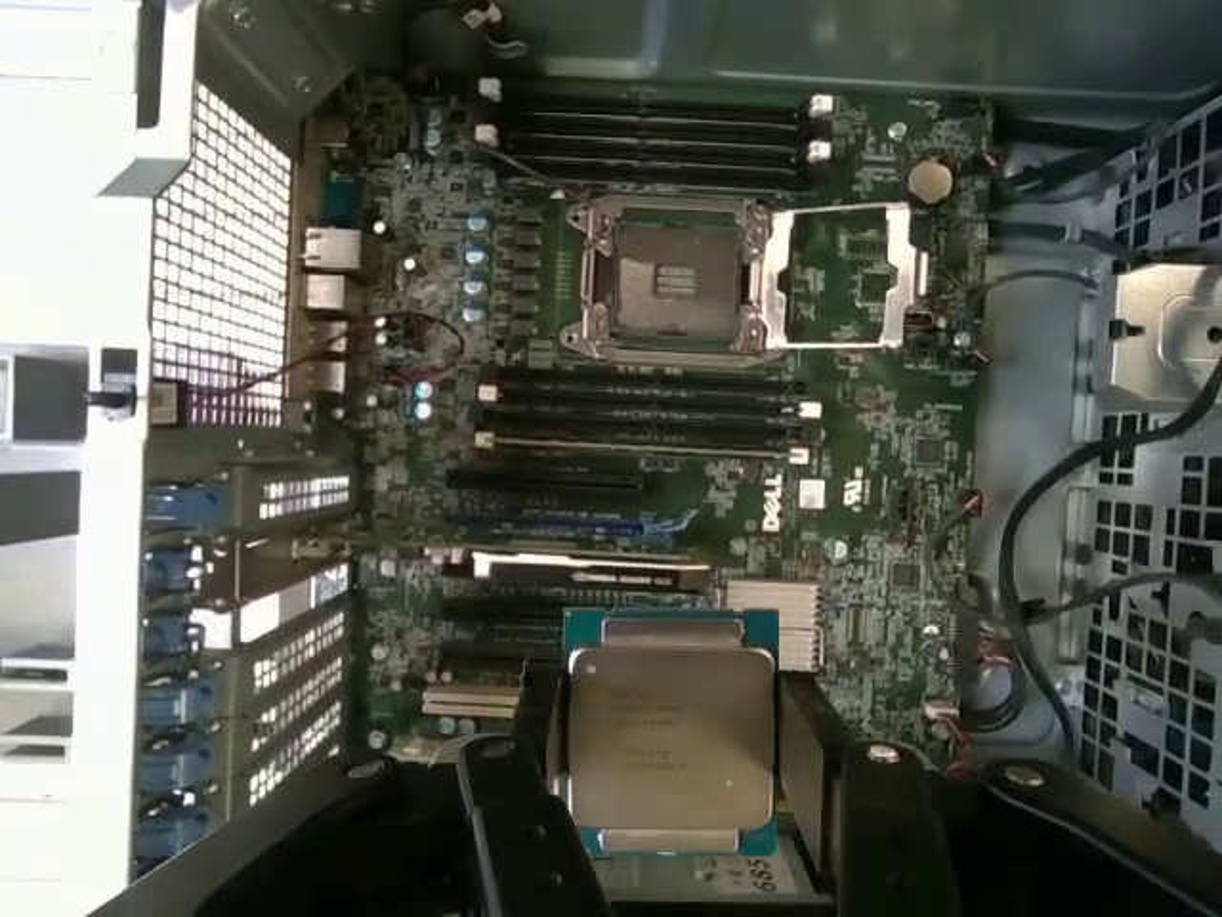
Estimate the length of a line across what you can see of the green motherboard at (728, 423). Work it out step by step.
True size ≈ 28.7 cm
Endpoints: (357, 412), (972, 431)
Size in pixels = √((972 − 357)² + (431 − 412)²) = 615 px
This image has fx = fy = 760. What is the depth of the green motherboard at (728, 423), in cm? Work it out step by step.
Depth = focal length × true size ÷ size in pixels = 760 × 28.7 ÷ 615 = 35.5 cm
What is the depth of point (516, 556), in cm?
28.2
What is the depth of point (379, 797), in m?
0.099
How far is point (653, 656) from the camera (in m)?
0.157
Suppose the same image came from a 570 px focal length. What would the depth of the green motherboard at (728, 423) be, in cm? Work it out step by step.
Depth = focal length × true size ÷ size in pixels = 570 × 28.7 ÷ 615 = 26.6 cm
